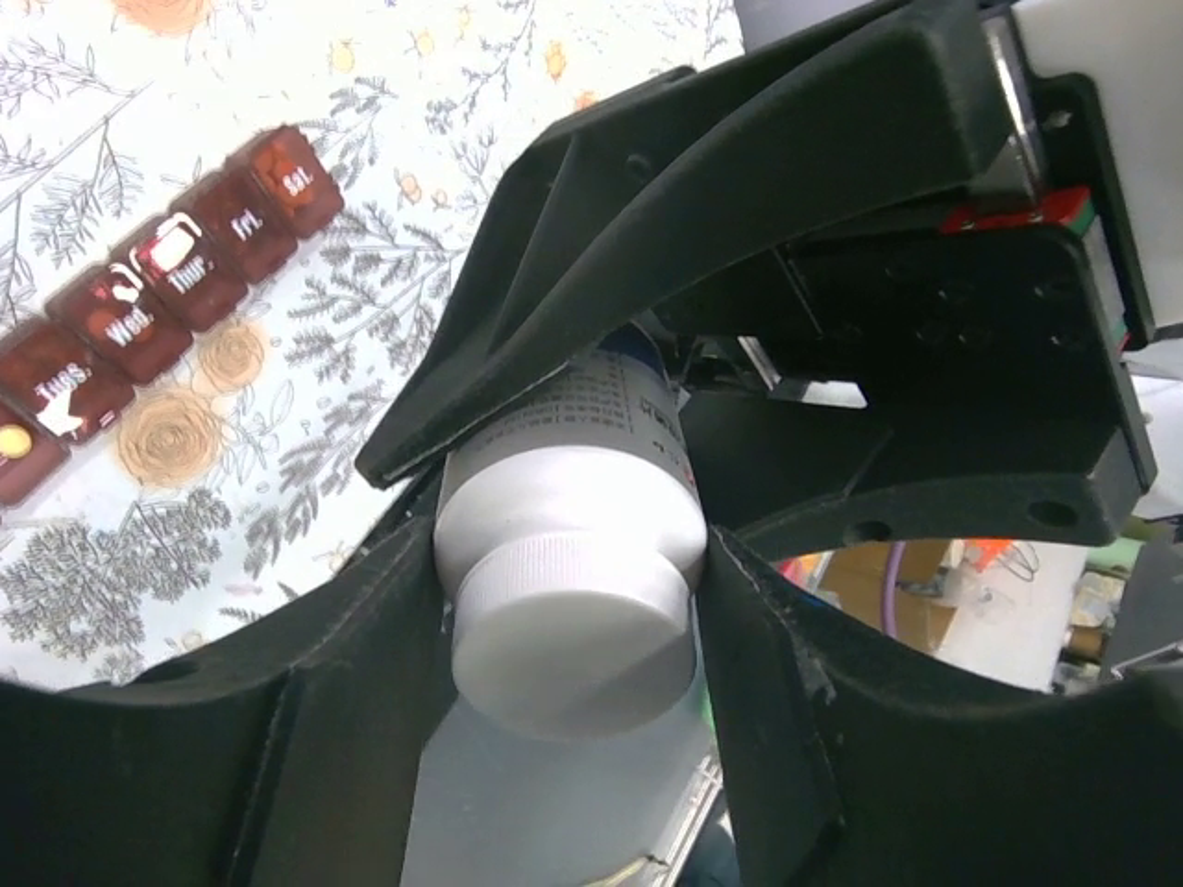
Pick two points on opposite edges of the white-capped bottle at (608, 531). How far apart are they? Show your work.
Physical size ≈ 4.7 cm
Endpoints: (437, 558), (702, 517)
Size in pixels = √((702 - 437)² + (558 - 517)²) = 268 px
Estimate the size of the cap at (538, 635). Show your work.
Physical size ≈ 3.6 cm
Endpoints: (453, 635), (692, 635)
Size in pixels = 692 - 453 = 239 px
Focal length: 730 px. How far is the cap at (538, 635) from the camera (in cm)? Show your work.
Distance from the camera = focal length × physical size / size in pixels = 730 × 3.6 / 239 = 11.0 cm
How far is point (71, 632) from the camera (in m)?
0.276
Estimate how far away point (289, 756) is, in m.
0.068
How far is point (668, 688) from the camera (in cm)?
11.7
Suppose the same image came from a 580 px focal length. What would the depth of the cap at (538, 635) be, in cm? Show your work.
Distance from the camera = focal length × physical size / size in pixels = 580 × 3.6 / 239 = 8.7 cm
